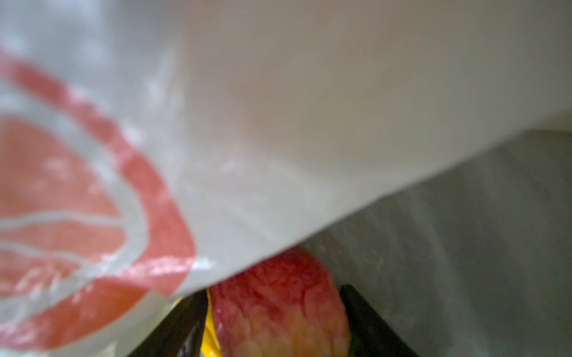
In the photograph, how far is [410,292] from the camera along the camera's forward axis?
86 mm

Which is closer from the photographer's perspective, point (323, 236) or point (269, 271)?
point (269, 271)

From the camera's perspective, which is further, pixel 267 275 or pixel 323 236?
pixel 323 236

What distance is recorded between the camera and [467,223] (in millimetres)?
77

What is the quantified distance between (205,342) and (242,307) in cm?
4.5

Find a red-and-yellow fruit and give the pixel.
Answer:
(278, 311)

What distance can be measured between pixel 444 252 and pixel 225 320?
0.088 m

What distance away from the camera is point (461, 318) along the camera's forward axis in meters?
0.078

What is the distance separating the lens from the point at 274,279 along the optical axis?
7.6 centimetres

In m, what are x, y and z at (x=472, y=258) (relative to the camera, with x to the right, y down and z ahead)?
(0.076, 0.029, 0.076)

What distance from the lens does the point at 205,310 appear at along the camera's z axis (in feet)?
0.303

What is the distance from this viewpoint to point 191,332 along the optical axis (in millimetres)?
77

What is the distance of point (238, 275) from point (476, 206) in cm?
9.5

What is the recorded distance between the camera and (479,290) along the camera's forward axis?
0.075 m

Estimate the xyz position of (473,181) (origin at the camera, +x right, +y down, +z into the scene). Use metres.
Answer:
(0.076, 0.001, 0.076)

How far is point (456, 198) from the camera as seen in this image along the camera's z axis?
0.078 m
